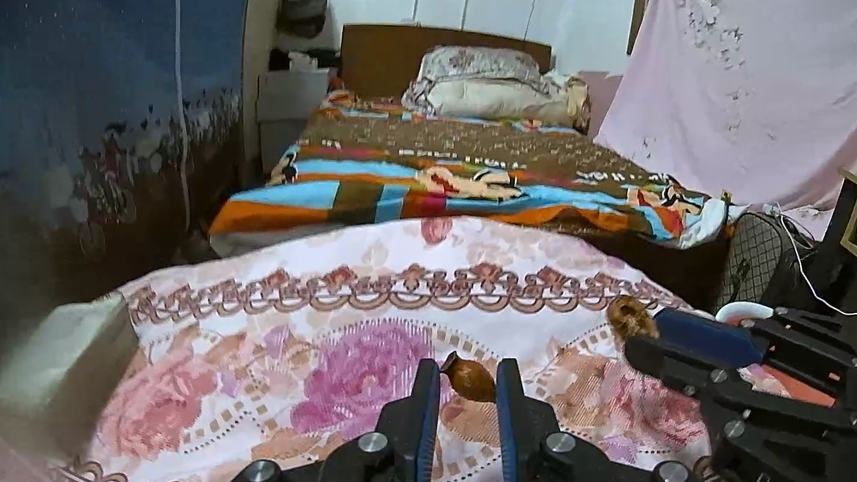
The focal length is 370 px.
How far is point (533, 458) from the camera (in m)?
0.076
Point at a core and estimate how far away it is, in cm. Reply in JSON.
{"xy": [632, 316], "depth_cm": 15.9}
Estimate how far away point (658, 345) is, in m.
0.136
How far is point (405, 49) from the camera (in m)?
2.004
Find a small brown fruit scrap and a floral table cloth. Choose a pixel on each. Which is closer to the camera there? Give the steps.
Small brown fruit scrap: pixel (468, 378), depth ≈ 12.5 cm
Floral table cloth: pixel (351, 330), depth ≈ 19.7 cm
Compare the depths: 12.5 < 19.7
Closer: small brown fruit scrap
